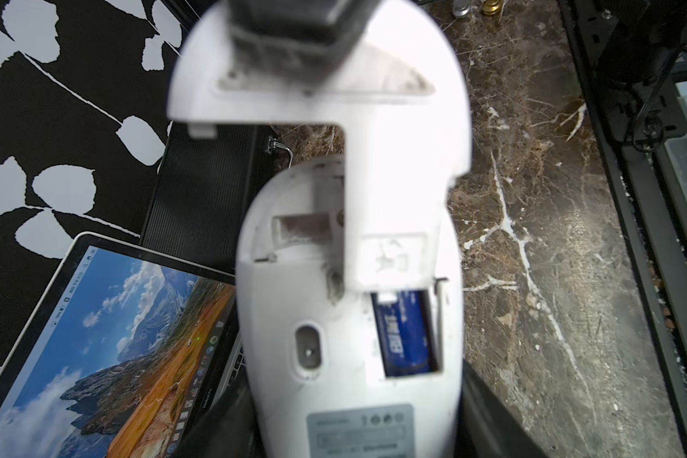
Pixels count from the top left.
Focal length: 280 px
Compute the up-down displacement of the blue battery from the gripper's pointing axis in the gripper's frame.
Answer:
31 millimeters up
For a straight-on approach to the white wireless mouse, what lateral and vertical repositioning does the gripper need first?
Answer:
3 millimeters to the left, 31 millimeters up
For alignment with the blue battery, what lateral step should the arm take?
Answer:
11 millimeters to the right
